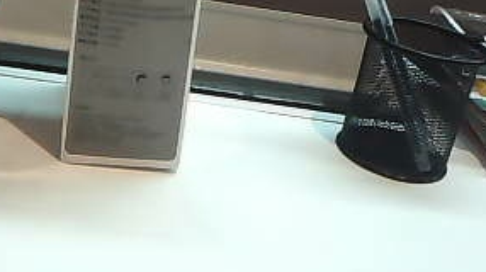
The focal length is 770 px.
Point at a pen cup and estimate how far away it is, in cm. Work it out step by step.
Position in the image: (405, 114)
Edge pixels: (376, 173), (433, 23)
Span in pixels = sqrt((433 - 376)**2 + (173 - 23)**2) = 160 px
Actual span ~ 12.6 cm
Distance from the camera = focal length * actual span / span in pixels = 770 * 12.6 / 160 = 60.6 cm
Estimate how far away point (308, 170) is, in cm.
54.9
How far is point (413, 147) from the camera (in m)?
0.559
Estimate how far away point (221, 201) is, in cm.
49.2
